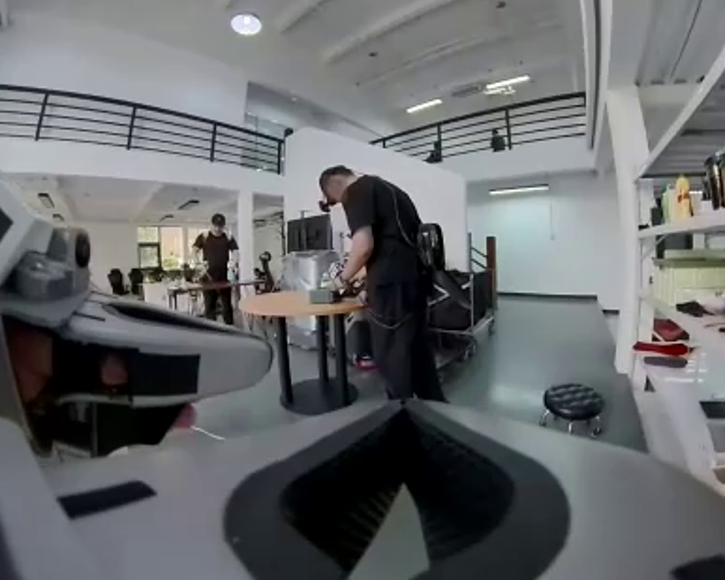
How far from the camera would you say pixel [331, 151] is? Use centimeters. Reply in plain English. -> The camera is separated from pixel [331, 151] by 458 centimetres.
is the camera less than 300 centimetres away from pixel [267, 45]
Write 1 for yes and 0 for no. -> 0
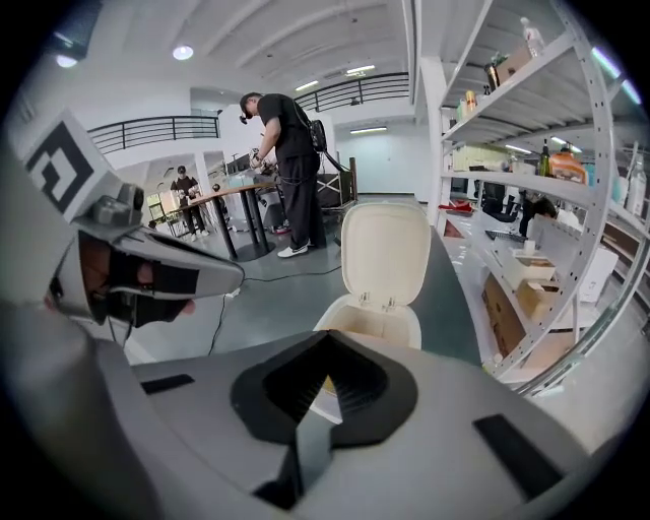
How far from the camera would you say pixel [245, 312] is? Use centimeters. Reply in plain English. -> The camera is separated from pixel [245, 312] by 89 centimetres.
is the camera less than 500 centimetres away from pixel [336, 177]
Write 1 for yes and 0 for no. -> 1
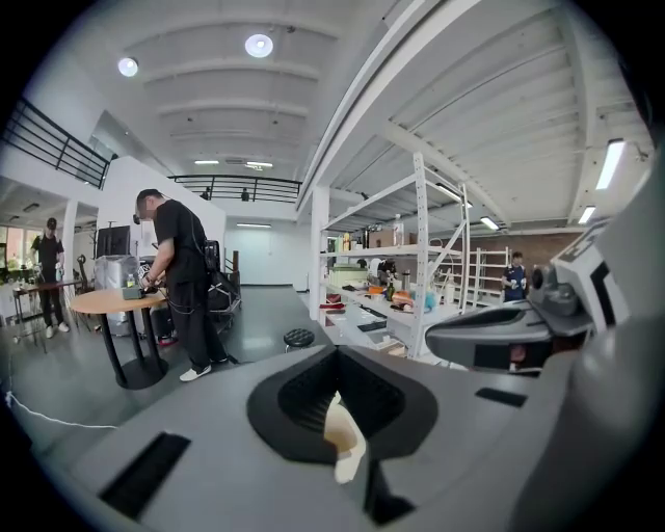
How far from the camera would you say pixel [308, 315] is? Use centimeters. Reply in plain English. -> The camera is separated from pixel [308, 315] by 282 centimetres.
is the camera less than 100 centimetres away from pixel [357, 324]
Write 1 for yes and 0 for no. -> 0
